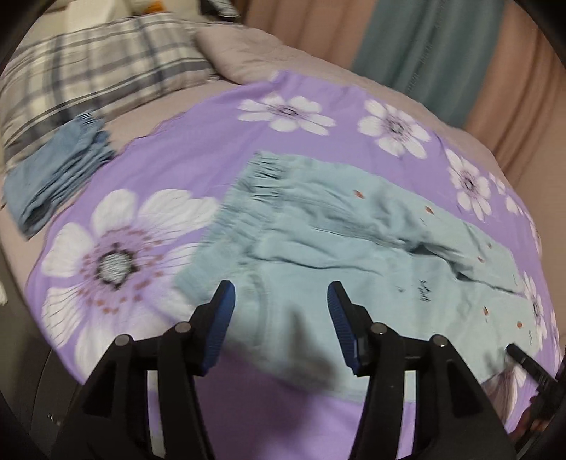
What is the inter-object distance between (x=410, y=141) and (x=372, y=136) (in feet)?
0.47

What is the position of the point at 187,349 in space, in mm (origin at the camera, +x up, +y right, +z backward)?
(-41, -33, -62)

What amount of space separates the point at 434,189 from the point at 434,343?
0.35 meters

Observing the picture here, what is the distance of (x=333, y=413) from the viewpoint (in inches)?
4.21

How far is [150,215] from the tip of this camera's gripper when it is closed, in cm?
15.3

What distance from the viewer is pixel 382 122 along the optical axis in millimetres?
376

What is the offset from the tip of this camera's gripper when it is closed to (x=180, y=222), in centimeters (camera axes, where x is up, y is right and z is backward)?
(4.3, -9.7, -5.8)

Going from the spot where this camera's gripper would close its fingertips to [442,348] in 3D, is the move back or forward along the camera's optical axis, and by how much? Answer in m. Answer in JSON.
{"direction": "back", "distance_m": 0.076}

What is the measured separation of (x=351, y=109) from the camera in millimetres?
387

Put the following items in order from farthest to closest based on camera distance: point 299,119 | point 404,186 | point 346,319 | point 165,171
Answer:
1. point 299,119
2. point 404,186
3. point 165,171
4. point 346,319

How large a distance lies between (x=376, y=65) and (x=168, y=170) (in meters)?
1.02

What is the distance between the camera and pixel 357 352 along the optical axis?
64 millimetres

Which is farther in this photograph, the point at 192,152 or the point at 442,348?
the point at 192,152

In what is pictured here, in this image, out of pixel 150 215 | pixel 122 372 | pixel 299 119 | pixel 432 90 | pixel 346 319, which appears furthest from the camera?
pixel 432 90

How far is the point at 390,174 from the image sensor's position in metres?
0.30

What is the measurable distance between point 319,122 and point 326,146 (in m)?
0.08

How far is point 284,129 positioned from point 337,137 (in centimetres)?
8.8

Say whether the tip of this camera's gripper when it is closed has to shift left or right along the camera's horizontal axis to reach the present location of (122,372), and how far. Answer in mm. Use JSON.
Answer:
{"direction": "left", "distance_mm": 52}

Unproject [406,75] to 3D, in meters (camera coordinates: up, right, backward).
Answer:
(0.811, 0.640, -0.773)

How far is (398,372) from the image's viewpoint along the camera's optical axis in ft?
0.16

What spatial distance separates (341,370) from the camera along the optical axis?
0.406 feet

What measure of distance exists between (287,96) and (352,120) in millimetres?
150

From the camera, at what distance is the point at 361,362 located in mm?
60

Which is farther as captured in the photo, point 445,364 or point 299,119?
point 299,119

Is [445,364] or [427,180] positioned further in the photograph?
[427,180]

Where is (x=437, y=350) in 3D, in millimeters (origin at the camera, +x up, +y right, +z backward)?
(-43, 55, -54)

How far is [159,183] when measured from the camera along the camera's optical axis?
212mm
